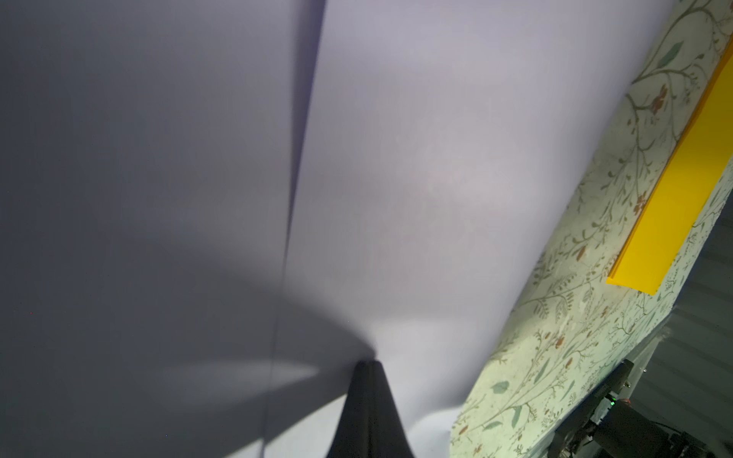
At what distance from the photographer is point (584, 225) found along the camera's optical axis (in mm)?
159

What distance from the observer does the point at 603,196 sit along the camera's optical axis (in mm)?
159

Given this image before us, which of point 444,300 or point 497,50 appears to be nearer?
point 497,50

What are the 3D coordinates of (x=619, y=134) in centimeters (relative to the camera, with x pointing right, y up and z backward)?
(14.1, 4.9, -14.2)

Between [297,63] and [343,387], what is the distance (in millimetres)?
95

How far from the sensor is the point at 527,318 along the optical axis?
0.16 metres

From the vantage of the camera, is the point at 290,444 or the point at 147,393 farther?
the point at 290,444

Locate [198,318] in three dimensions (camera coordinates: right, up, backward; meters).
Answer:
(-0.039, -0.020, -0.061)

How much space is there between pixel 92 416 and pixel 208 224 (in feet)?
0.16

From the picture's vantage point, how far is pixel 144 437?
0.06m

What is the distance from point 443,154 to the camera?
0.237 feet

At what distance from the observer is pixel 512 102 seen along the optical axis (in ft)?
0.24

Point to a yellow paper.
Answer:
(674, 205)

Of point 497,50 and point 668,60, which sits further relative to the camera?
point 668,60

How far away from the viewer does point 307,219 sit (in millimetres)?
65

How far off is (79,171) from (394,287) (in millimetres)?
79

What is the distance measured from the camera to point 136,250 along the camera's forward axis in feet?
0.17
